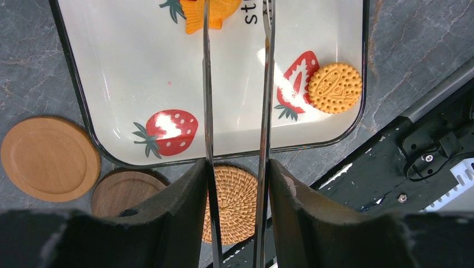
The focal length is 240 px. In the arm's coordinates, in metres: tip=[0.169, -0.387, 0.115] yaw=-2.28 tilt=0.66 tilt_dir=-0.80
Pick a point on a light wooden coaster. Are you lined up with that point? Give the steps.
Light wooden coaster: at (50, 156)
Going straight down, the gripper lands at: (231, 131)
Offset right in the image: about -0.180 m
Offset up in the image: about -0.021 m
Image right, in the arm's axes = (cos(yaw), sin(yaw)) = (cos(-2.28), sin(-2.28)) = (-0.651, -0.759)
Image up, in the arm's axes = (-sin(yaw), cos(yaw)) = (0.759, -0.651)
Move = offset right * image right + offset up * image up = -0.180 * (-0.651, -0.759) + (-0.021) * (0.759, -0.651) = (0.101, 0.150) m
Goal = tip + move = (0.169, -0.387) + (0.101, 0.150) = (0.270, -0.237) m
Distance to move = sqrt(0.101^2 + 0.150^2) = 0.181 m
Lined up (within 0.02 m)? 0.181 >= 0.02, so no
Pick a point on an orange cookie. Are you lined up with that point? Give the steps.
Orange cookie: at (335, 89)
Going straight down, the gripper lands at: (231, 131)
Offset right in the image: about 0.096 m
Offset up in the image: about 0.042 m
Image right, in the arm's axes = (cos(yaw), sin(yaw)) = (cos(-2.28), sin(-2.28)) = (-0.651, -0.759)
Image up, in the arm's axes = (-sin(yaw), cos(yaw)) = (0.759, -0.651)
Move = offset right * image right + offset up * image up = 0.096 * (-0.651, -0.759) + 0.042 * (0.759, -0.651) = (-0.031, -0.100) m
Goal = tip + move = (0.169, -0.387) + (-0.031, -0.100) = (0.138, -0.487) m
Distance to move = sqrt((-0.031)^2 + (-0.100)^2) = 0.105 m
Lined up (within 0.02 m)? 0.105 >= 0.02, so no
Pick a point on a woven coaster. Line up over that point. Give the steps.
Woven coaster: at (236, 182)
Going straight down, the gripper lands at: (231, 131)
Offset right in the image: about 0.004 m
Offset up in the image: about -0.056 m
Image right, in the arm's axes = (cos(yaw), sin(yaw)) = (cos(-2.28), sin(-2.28)) = (-0.651, -0.759)
Image up, in the arm's axes = (-sin(yaw), cos(yaw)) = (0.759, -0.651)
Move = offset right * image right + offset up * image up = 0.004 * (-0.651, -0.759) + (-0.056) * (0.759, -0.651) = (-0.045, 0.033) m
Goal = tip + move = (0.169, -0.387) + (-0.045, 0.033) = (0.124, -0.354) m
Distance to move = sqrt((-0.045)^2 + 0.033^2) = 0.056 m
Lined up to begin with (within 0.02 m)? 0.056 >= 0.02, so no
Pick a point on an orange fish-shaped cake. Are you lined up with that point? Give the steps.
Orange fish-shaped cake: at (194, 19)
Going straight down, the gripper lands at: (231, 131)
Offset right in the image: about -0.032 m
Offset up in the image: about 0.103 m
Image right, in the arm's axes = (cos(yaw), sin(yaw)) = (cos(-2.28), sin(-2.28)) = (-0.651, -0.759)
Image up, in the arm's axes = (-sin(yaw), cos(yaw)) = (0.759, -0.651)
Move = offset right * image right + offset up * image up = -0.032 * (-0.651, -0.759) + 0.103 * (0.759, -0.651) = (0.099, -0.043) m
Goal = tip + move = (0.169, -0.387) + (0.099, -0.043) = (0.268, -0.430) m
Distance to move = sqrt(0.099^2 + (-0.043)^2) = 0.108 m
Lined up (within 0.02 m)? 0.108 >= 0.02, so no
